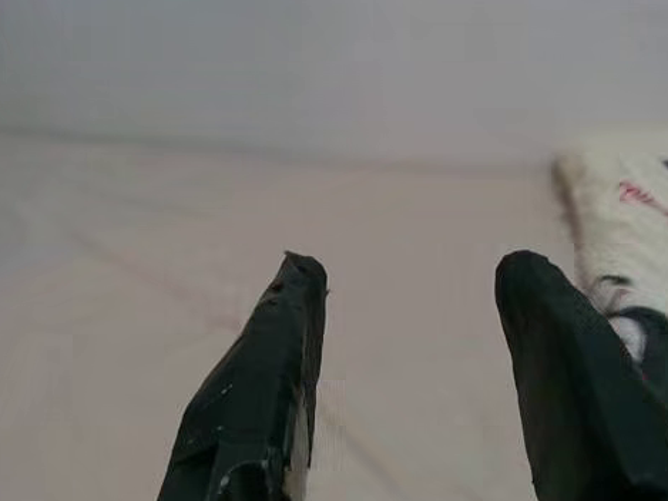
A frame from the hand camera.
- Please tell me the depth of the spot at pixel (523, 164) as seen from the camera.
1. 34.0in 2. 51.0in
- 1. 34.0in
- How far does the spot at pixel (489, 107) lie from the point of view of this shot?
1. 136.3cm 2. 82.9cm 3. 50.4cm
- 2. 82.9cm
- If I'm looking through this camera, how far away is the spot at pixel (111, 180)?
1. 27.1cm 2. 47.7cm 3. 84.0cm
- 3. 84.0cm
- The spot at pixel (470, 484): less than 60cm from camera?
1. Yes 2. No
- 1. Yes
